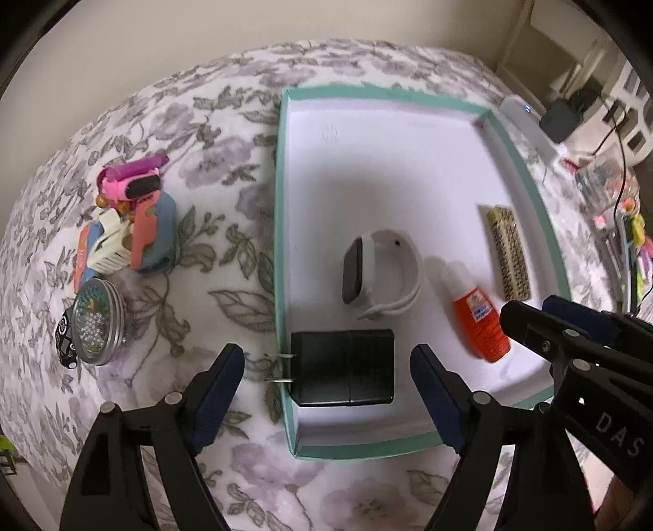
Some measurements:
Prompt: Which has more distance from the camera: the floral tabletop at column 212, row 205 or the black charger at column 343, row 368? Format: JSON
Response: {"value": "floral tabletop"}

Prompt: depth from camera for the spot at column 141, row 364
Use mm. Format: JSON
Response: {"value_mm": 151}

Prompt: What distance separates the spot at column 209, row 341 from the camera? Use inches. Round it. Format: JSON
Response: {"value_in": 6}

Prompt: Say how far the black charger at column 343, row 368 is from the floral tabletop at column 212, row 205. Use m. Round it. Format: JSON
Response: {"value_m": 0.16}

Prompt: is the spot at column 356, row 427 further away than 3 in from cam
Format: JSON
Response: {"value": true}

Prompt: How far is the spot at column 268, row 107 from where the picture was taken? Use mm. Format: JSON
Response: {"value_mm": 219}

